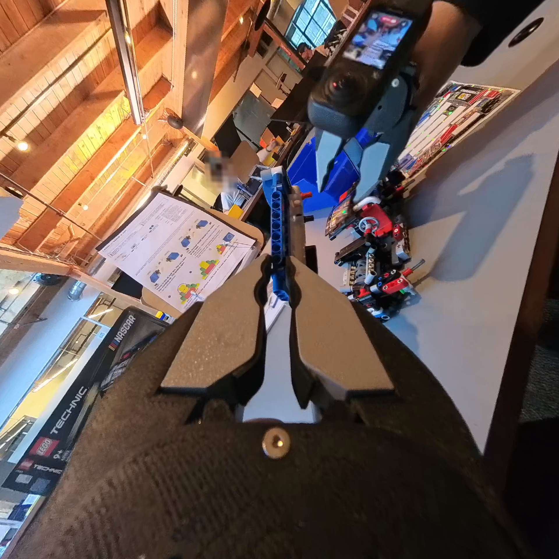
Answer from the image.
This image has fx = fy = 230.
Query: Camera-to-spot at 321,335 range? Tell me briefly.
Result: Roughly 3.2 inches.
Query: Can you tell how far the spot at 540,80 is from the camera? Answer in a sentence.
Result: That's 10.1 inches.
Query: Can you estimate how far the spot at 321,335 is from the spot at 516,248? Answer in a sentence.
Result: The distance is about 8.2 inches.
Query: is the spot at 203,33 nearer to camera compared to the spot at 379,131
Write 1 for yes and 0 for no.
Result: 0
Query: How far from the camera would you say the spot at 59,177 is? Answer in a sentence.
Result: The depth is 164.5 inches.
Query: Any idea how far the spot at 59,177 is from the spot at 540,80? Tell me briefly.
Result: Looks like 234.9 inches.
